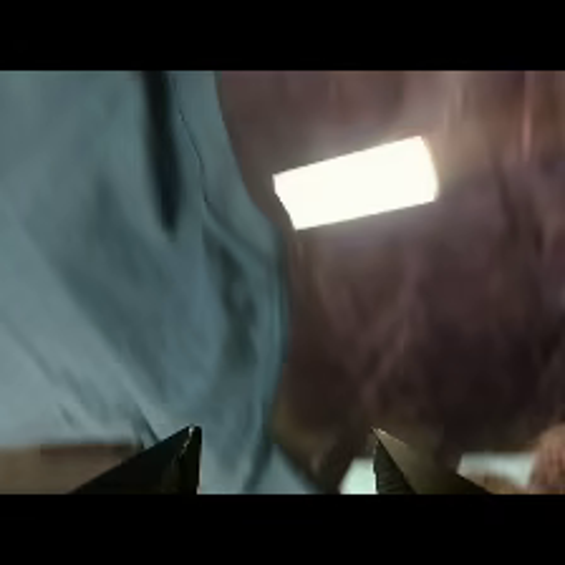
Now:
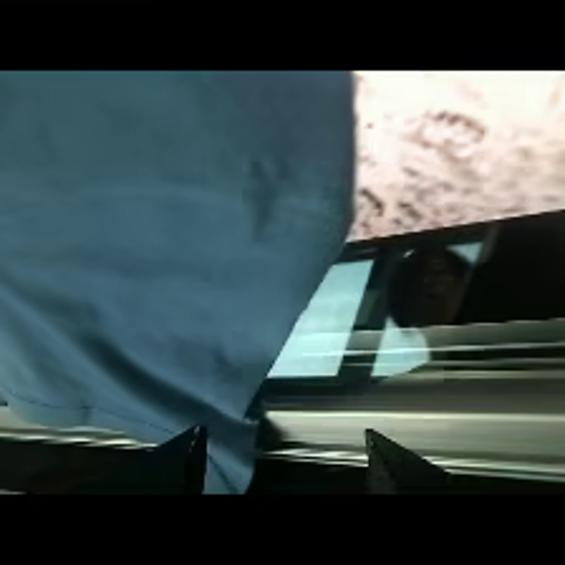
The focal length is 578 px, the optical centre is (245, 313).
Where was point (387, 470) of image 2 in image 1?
on the gripper
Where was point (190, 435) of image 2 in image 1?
on the gripper
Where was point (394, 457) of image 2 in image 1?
on the gripper
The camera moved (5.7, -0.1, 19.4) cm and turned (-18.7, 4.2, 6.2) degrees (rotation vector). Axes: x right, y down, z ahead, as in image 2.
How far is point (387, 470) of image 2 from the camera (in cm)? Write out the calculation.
In image 1: it moves with the camera, so can't triangulate
Depth by eye ≈ 16.2 cm
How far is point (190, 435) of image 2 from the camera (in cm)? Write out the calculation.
In image 1: it moves with the camera, so can't triangulate
Depth by eye ≈ 18.3 cm
